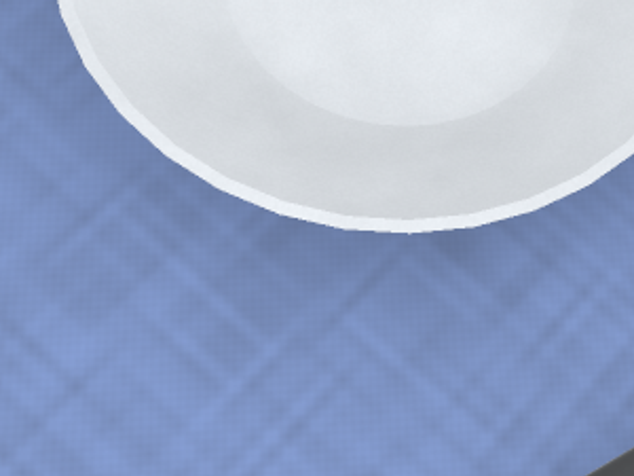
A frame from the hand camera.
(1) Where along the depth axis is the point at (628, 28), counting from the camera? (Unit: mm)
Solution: ~245 mm
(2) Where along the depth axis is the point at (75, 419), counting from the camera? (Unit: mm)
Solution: ~236 mm
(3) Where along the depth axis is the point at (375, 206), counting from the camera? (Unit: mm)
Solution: ~225 mm
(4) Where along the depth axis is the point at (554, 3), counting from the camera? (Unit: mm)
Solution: ~258 mm
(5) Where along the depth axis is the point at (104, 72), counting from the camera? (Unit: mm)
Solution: ~237 mm
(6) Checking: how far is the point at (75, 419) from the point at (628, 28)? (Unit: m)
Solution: ~0.154 m
